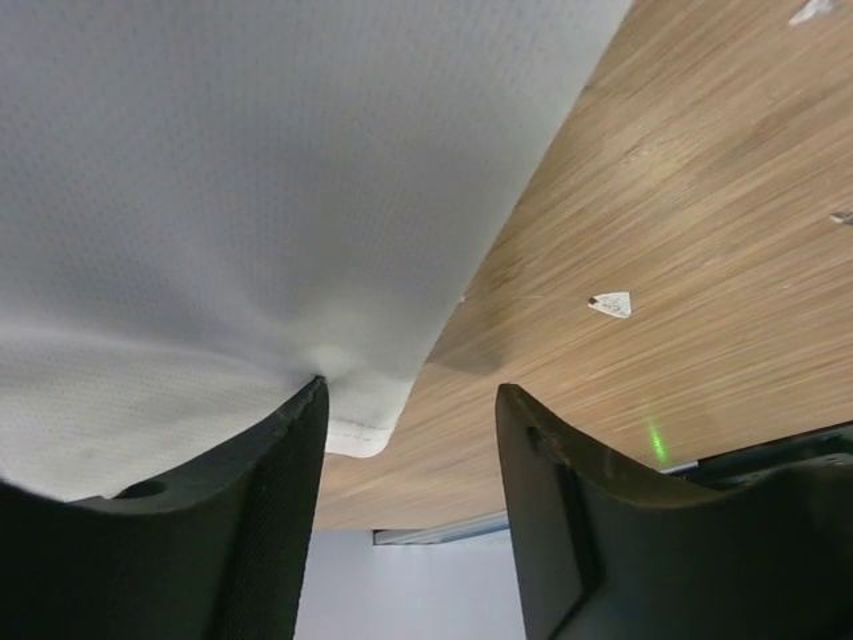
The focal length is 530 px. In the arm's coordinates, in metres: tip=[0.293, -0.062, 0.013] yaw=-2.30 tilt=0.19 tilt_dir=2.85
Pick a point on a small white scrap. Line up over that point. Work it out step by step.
Small white scrap: pixel (615, 306)
Going straight down, the gripper lands at: (415, 379)
Error right in the picture ≈ 0.049 m
Error up in the picture ≈ 0.033 m
Picture right, in the arm's axes = (cos(yaw), sin(yaw)) = (cos(-2.30), sin(-2.30)) = (-0.666, -0.746)
Picture up, in the arm's axes = (-sin(yaw), cos(yaw)) = (0.746, -0.666)
Move = error right · picture right + error up · picture up = 0.049 · (-0.666, -0.746) + 0.033 · (0.746, -0.666) = (-0.008, -0.059) m
New position = tip + move = (0.293, -0.062) + (-0.008, -0.059) = (0.285, -0.121) m
Length of the move = √((-0.008)² + (-0.059)²) = 0.060 m
Lined up to begin with (within 0.02 m)? 0.060 ≥ 0.02, so no
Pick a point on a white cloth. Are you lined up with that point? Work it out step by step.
White cloth: pixel (259, 194)
Going straight down, the gripper lands at: (415, 379)
Error right in the picture ≈ -0.023 m
Error up in the picture ≈ 0.080 m
Picture right, in the arm's axes = (cos(yaw), sin(yaw)) = (cos(-2.30), sin(-2.30)) = (-0.666, -0.746)
Picture up, in the arm's axes = (-sin(yaw), cos(yaw)) = (0.746, -0.666)
Move = error right · picture right + error up · picture up = -0.023 · (-0.666, -0.746) + 0.080 · (0.746, -0.666) = (0.075, -0.036) m
New position = tip + move = (0.293, -0.062) + (0.075, -0.036) = (0.368, -0.098) m
Length of the move = √(0.075² + (-0.036)²) = 0.083 m
Lined up (within 0.02 m)? 0.083 ≥ 0.02, so no
